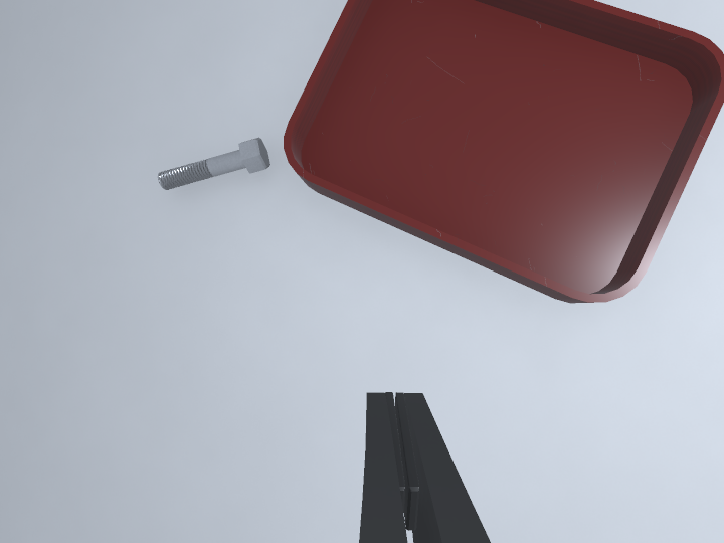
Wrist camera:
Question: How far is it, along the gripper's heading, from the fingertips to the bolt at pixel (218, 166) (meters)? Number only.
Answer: 0.125

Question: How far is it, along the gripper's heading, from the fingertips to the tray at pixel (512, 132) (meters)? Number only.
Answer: 0.120

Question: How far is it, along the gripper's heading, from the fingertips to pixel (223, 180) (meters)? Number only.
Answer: 0.135

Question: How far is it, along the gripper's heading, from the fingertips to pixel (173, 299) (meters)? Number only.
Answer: 0.111

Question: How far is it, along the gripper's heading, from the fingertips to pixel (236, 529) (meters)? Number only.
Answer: 0.057

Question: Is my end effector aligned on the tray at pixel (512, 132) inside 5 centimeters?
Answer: No

